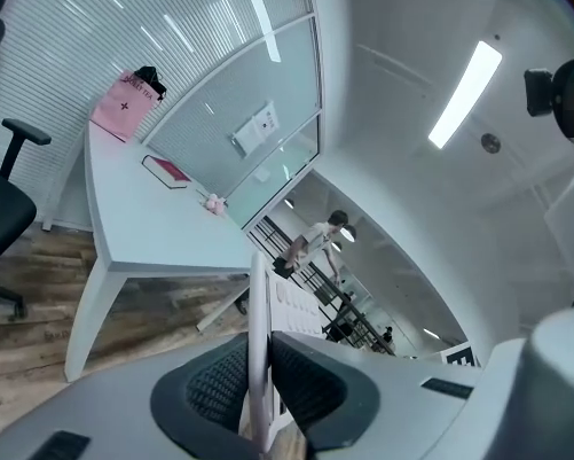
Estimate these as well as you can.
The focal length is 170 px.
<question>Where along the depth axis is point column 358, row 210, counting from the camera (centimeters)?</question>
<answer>Around 286.6 centimeters.</answer>
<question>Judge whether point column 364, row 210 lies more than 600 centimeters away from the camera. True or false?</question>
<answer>False.</answer>
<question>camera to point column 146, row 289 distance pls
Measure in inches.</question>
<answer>It's roughly 37.1 inches from the lens.</answer>
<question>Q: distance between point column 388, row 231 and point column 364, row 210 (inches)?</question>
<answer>Just about 19.7 inches.</answer>
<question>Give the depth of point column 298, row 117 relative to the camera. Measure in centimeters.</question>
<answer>It's about 183.3 centimeters away.</answer>
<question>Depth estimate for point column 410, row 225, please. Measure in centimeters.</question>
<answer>It's 263.8 centimeters away.</answer>
